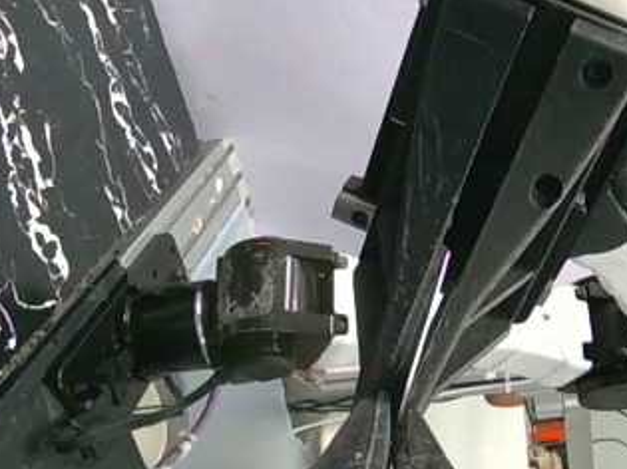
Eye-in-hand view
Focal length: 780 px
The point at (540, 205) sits 8.1 in from the camera.
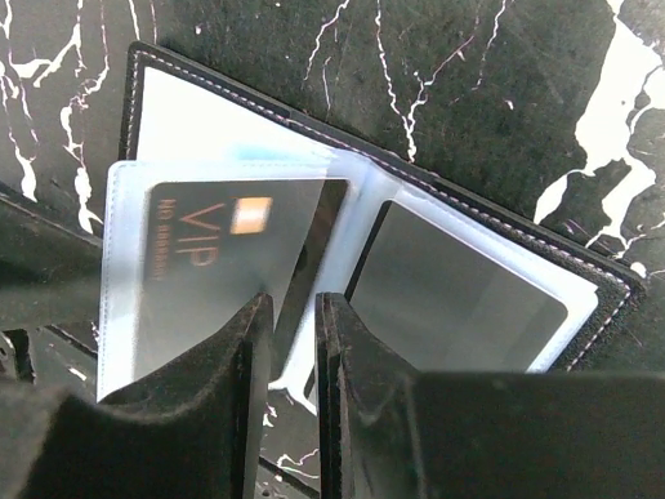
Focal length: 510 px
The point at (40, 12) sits 6.7 in from the camera.
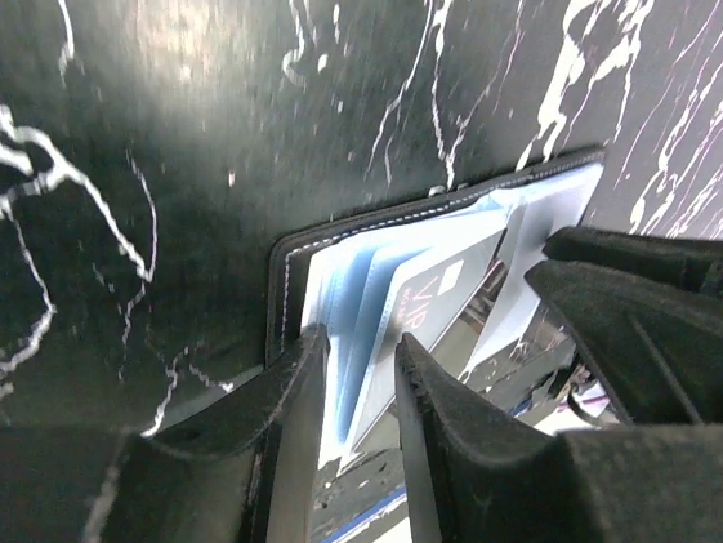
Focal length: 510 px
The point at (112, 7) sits 2.9 in from the camera.
